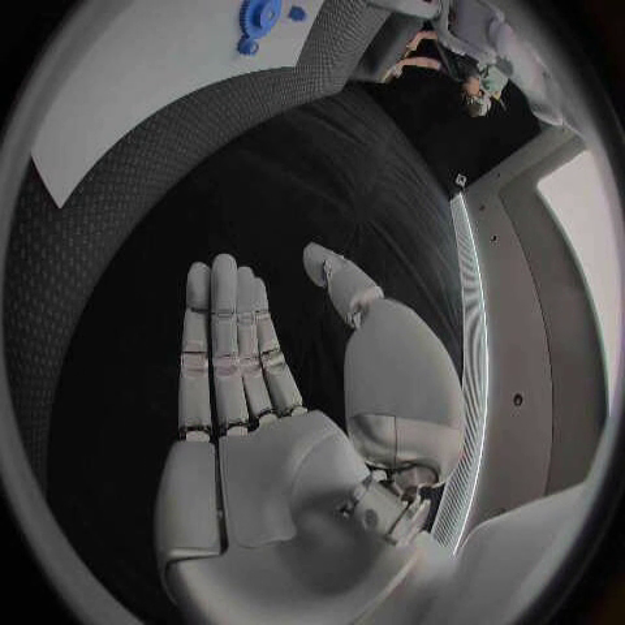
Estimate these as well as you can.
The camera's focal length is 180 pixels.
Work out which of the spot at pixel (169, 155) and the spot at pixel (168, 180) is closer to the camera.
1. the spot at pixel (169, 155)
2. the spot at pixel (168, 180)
1. the spot at pixel (169, 155)
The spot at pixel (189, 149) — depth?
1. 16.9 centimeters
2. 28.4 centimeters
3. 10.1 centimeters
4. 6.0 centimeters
1. 16.9 centimeters
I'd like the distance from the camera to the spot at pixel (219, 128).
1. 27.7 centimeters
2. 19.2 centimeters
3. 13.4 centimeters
2. 19.2 centimeters
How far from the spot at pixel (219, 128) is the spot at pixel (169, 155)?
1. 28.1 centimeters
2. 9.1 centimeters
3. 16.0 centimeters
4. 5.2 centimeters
2. 9.1 centimeters
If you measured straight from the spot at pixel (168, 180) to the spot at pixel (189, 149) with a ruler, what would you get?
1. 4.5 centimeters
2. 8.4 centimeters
1. 4.5 centimeters
